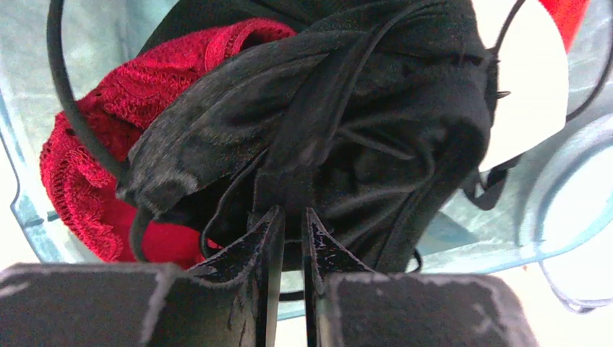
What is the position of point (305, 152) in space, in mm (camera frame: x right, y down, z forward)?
(0, -9, 123)

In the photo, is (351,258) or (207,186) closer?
(351,258)

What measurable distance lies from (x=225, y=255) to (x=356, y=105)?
3.16 inches

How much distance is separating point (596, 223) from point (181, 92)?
0.890 ft

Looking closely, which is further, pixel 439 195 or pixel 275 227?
pixel 439 195

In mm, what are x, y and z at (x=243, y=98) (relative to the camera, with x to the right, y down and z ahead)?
(-22, -27, 111)

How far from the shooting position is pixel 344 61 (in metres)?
0.117

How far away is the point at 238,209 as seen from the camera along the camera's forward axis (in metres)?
0.137

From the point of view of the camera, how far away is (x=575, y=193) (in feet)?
0.843

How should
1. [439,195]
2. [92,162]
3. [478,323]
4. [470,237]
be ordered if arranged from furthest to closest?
[470,237] → [439,195] → [92,162] → [478,323]

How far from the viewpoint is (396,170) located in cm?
14.4

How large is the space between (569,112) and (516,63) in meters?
0.159

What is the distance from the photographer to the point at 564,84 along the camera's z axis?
0.661ft

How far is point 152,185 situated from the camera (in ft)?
0.368

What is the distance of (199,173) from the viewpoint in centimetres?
11.7

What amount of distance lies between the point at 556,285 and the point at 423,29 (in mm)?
272

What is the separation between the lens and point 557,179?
0.833 ft

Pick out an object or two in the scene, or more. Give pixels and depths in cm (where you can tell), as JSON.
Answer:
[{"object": "black bra", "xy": [347, 108], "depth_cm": 12.9}, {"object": "red lace bra", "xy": [87, 166]}]
